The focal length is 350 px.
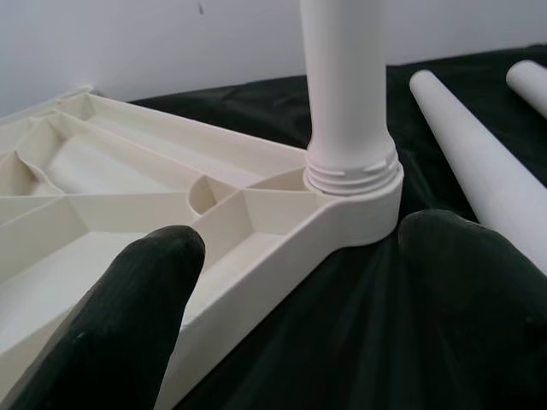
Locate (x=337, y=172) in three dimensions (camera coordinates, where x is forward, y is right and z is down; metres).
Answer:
(0.187, 0.034, -0.016)

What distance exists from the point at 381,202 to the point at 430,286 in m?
0.101

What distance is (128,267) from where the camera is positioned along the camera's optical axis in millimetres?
71

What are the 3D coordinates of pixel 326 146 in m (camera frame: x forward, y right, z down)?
(0.186, 0.028, -0.030)

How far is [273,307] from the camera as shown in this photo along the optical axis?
0.565ft

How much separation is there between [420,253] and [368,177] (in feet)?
0.320

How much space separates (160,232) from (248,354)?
97 millimetres

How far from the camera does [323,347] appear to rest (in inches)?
6.18

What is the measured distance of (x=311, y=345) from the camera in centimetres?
15.9

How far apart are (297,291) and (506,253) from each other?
122 mm

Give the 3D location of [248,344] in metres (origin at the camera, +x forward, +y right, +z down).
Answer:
(0.164, -0.012, 0.068)

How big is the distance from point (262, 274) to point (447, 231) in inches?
3.74

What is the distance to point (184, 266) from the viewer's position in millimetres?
84

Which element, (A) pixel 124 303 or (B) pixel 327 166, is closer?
(A) pixel 124 303

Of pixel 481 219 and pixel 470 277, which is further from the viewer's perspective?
pixel 481 219

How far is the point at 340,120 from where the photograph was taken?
17.4 centimetres

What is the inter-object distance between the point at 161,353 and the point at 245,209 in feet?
0.468

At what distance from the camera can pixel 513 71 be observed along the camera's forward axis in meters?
0.337

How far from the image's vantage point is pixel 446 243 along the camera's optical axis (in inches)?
3.18

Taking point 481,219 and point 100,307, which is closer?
point 100,307

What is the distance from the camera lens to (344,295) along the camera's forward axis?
17.6cm
